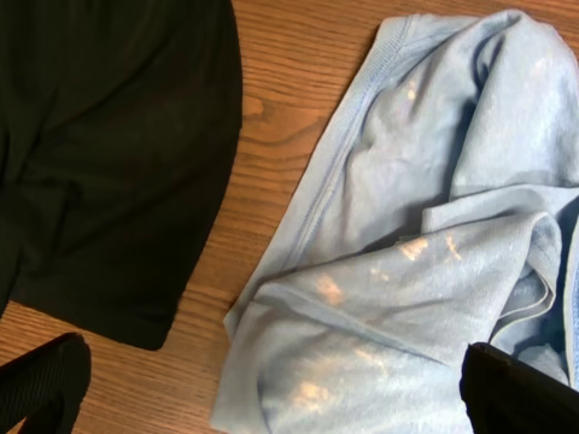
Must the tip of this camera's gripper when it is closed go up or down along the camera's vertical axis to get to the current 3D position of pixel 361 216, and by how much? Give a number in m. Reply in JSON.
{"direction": "up", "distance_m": 0.034}

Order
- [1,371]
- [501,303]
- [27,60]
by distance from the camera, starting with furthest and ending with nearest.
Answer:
[27,60]
[501,303]
[1,371]

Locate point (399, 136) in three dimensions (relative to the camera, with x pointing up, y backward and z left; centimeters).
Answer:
(4.7, -23.2, -6.5)

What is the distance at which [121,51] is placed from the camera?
234mm

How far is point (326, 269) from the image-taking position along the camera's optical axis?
223mm

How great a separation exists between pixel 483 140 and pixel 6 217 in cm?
27.8

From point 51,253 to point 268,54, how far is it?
7.16 inches

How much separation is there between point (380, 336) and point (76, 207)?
0.195 m

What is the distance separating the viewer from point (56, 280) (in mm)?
241

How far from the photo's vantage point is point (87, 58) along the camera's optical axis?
23.4 centimetres

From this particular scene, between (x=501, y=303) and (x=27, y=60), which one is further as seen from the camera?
(x=27, y=60)

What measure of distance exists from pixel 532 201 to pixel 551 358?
8.9cm

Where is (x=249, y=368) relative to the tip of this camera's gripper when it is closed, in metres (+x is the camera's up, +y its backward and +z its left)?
(-0.050, -0.121, 0.019)

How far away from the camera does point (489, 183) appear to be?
0.722 ft

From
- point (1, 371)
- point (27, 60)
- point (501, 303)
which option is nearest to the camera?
point (1, 371)

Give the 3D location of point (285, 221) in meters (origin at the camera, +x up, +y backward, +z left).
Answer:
(-0.003, -0.245, 0.003)

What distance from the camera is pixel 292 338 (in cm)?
21.7

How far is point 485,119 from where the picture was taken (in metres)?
0.212

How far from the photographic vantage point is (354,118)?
23.8 centimetres

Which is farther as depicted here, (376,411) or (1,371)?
(376,411)

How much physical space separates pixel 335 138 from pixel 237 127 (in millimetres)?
61

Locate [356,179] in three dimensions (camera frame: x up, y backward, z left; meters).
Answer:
(0.023, -0.238, -0.040)

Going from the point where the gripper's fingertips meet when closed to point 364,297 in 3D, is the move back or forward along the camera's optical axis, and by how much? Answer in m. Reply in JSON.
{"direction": "forward", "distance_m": 0.119}

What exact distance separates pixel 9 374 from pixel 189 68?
20.6 centimetres

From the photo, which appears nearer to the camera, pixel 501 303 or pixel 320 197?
pixel 501 303

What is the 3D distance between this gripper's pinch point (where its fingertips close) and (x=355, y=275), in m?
0.128

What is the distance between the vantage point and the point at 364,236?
24.4 centimetres
